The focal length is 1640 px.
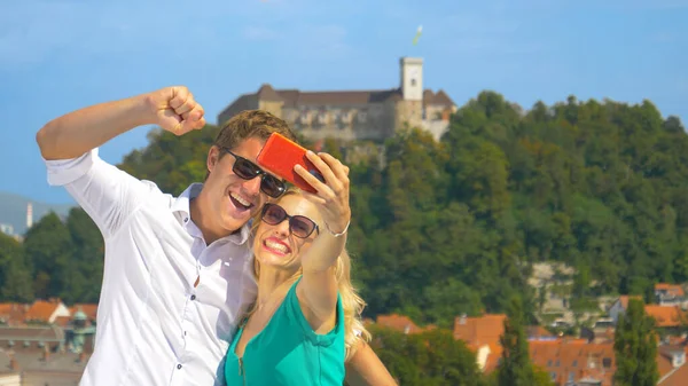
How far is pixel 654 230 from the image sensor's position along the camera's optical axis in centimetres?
6606

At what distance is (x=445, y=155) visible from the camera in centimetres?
6744

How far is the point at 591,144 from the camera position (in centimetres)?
6969

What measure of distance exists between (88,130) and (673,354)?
1618 inches

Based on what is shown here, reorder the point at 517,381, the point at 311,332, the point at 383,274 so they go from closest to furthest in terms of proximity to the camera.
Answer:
the point at 311,332 < the point at 517,381 < the point at 383,274

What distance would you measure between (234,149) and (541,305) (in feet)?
191

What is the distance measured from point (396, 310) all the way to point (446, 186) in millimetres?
8018

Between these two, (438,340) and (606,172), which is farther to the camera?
(606,172)

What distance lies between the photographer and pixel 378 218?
2650 inches

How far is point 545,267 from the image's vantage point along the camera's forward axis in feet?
209

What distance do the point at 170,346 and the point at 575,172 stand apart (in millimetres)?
65306

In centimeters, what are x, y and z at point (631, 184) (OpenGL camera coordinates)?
(1199, 34, -6831)

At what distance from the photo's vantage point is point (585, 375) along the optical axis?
42125 millimetres

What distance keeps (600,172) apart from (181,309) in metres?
66.5

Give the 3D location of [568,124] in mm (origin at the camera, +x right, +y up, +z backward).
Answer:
(9788, 3004, -71438)

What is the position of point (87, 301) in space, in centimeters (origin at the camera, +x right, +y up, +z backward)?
(-1049, -446, -6700)

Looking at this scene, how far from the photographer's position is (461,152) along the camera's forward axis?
66750 mm

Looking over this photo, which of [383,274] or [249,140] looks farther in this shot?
[383,274]

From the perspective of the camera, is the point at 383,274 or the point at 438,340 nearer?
the point at 438,340

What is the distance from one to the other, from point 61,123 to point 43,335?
44289mm

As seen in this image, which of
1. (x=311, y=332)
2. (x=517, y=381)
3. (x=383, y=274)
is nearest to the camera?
(x=311, y=332)

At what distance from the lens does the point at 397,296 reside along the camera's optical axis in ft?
203

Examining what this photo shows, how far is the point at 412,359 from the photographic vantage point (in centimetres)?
3534
